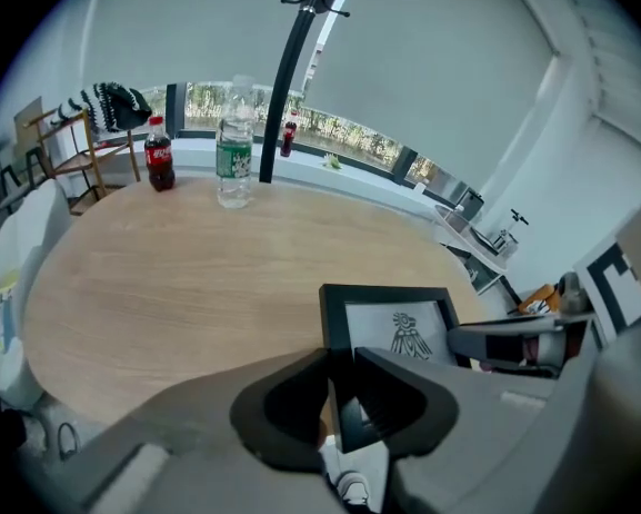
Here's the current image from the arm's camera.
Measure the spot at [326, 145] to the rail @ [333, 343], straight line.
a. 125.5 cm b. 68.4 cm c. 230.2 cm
a
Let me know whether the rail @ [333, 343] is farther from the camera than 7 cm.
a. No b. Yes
b
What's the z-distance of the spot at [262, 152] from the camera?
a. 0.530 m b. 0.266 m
a
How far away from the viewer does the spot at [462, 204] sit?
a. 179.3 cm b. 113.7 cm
b
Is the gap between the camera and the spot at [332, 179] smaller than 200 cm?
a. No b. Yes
b
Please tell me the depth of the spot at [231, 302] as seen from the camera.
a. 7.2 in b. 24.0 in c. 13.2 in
a
